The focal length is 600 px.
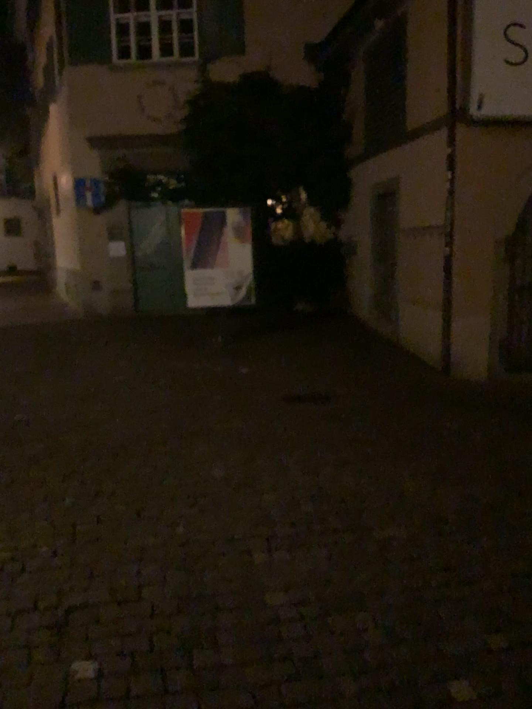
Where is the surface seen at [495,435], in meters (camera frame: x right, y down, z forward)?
(1.86, 0.71, 4.82)

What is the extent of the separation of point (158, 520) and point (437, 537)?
1489 millimetres

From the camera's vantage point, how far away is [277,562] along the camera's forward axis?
113 inches

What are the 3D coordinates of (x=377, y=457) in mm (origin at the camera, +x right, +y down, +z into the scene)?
(806, 794, 4312)

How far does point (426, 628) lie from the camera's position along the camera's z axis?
241cm

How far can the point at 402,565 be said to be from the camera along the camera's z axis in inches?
113

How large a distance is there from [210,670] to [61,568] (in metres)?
0.97

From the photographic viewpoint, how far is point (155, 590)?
2596 mm

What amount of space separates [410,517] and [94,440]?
2400 millimetres

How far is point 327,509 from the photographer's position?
3445mm

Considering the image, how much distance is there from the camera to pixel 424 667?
2.19m

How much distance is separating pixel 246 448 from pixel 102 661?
2344 mm

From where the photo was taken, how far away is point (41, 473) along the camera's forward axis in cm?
387

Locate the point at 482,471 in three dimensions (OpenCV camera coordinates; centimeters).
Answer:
(148, 84, 407)

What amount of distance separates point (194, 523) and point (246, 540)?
33 centimetres

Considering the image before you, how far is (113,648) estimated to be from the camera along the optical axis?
2221mm

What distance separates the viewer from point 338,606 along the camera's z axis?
2.54m
